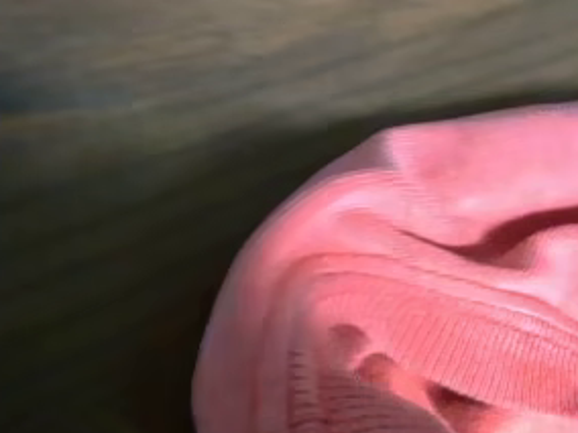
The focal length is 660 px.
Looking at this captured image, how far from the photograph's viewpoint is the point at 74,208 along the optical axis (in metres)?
0.102

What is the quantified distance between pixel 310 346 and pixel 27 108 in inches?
2.09

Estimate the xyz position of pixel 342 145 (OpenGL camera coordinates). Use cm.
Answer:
(1.0, 1.3, -12.4)

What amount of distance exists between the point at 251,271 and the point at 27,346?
32 millimetres

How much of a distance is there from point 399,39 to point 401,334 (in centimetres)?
6.2

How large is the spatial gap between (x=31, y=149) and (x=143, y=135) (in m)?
0.016

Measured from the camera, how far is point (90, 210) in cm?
10.3

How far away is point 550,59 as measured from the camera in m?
0.153

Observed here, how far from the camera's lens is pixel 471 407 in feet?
0.373

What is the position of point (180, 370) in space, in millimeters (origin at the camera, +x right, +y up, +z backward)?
(-16, -24, -103)

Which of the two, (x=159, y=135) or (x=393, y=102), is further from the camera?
(x=393, y=102)

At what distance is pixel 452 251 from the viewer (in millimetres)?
119

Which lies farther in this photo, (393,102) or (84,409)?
(393,102)

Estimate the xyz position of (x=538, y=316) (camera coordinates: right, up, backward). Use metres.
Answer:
(0.046, -0.018, -0.116)

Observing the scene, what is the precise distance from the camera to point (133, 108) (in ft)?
0.359

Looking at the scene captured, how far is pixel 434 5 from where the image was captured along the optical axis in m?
0.141

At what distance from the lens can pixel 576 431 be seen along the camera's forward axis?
0.119 m

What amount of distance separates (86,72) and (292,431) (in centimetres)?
6.2

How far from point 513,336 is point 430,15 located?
7.0 cm

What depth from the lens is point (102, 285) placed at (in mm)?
101
